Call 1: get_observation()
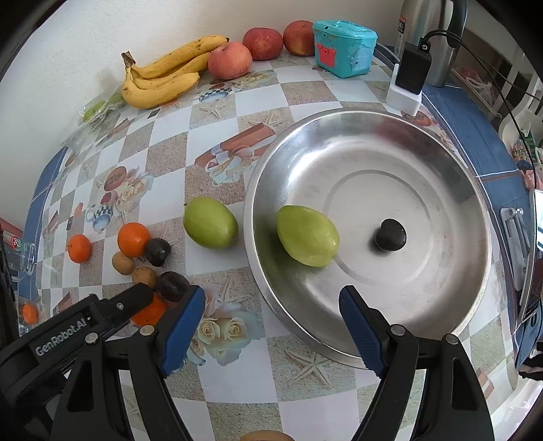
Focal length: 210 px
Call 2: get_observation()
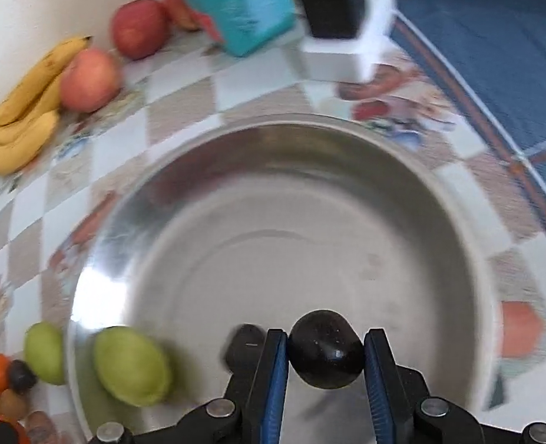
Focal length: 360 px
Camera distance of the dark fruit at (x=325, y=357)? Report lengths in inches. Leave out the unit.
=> 4.2
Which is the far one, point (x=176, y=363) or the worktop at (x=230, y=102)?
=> worktop at (x=230, y=102)
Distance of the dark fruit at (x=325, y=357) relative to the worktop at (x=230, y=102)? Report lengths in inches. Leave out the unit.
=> 8.8
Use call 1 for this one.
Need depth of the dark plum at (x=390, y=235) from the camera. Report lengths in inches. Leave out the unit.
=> 5.6
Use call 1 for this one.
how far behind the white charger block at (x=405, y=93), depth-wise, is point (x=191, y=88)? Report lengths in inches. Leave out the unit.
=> 3.8
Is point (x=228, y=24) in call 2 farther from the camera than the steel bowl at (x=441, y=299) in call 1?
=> Yes
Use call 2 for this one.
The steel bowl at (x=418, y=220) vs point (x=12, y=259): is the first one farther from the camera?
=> No
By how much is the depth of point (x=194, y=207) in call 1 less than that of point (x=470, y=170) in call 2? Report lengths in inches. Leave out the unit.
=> 1.1
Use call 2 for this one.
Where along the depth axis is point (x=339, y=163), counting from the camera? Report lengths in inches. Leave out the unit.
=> 7.7
